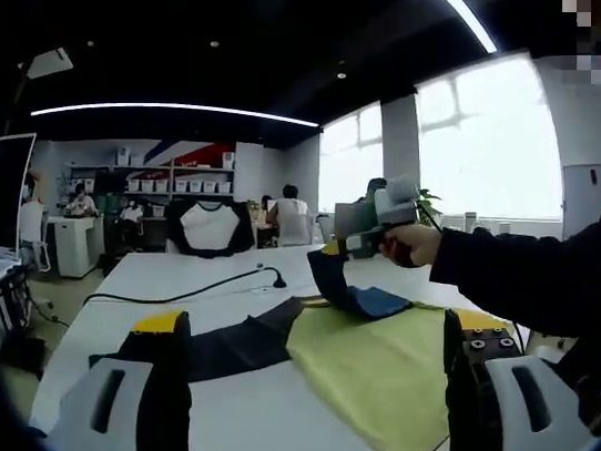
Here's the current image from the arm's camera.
So how far away from us is the dark sleeve at 234,346 in this picture?
A) 1.22 m B) 0.63 m C) 0.33 m
Answer:
C
Of the point at 318,165 and the point at 262,111, is the latter farther from the camera?
A) Yes B) No
Answer:
B
Looking at this photo, what's the depth of the point at 287,328?
A) 0.28 m B) 0.40 m
Answer:
B
the depth at the point at 162,142?
A) 4.50 m B) 2.26 m
Answer:
A
Between the point at 364,283 and the point at 278,284, what's the distance?
A) 0.07 m B) 0.13 m C) 0.25 m D) 0.03 m
Answer:
C
Which is the more distant of the point at 369,172 and the point at 278,284?
A) the point at 369,172 B) the point at 278,284
Answer:
A
Depth estimate for the point at 364,283, please.
A) 0.67 m B) 0.45 m C) 1.00 m D) 1.49 m
Answer:
A
